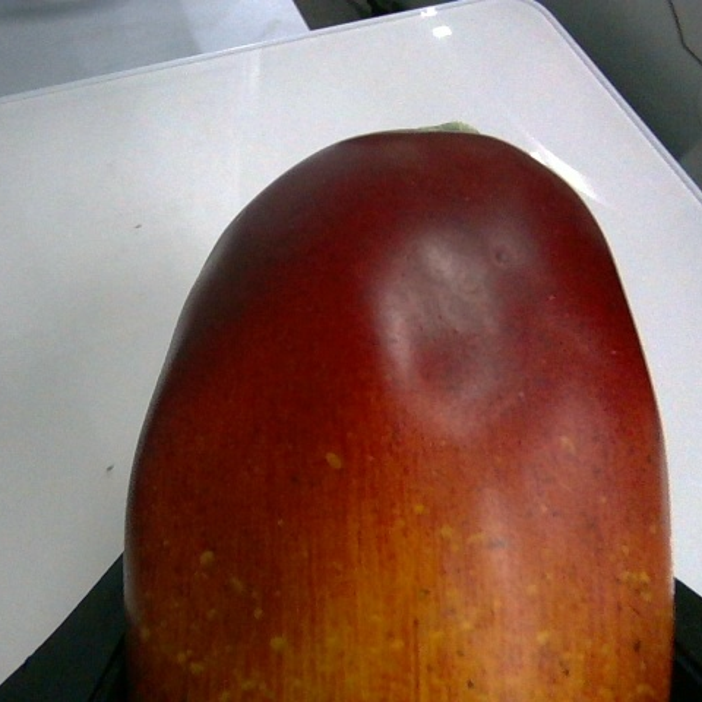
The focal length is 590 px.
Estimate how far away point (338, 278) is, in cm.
6.5
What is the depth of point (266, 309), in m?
0.07
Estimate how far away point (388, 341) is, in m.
0.06
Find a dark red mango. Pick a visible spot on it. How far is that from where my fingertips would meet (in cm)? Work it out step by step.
Where the fingertips would meet: at (354, 498), depth ≈ 10.0 cm
Dark red mango: at (399, 496), depth ≈ 5.8 cm
Ahead = object depth - fingertip depth = 5.8 - 10.0 = -4.2 cm
Right of the fingertips ≈ 0.1 cm
Down from the fingertips ≈ -1.0 cm
Distance = √(ahead² + right² + down²) = √((-4.2)² + 0.1² + (-1.0)²) = 4.3 cm
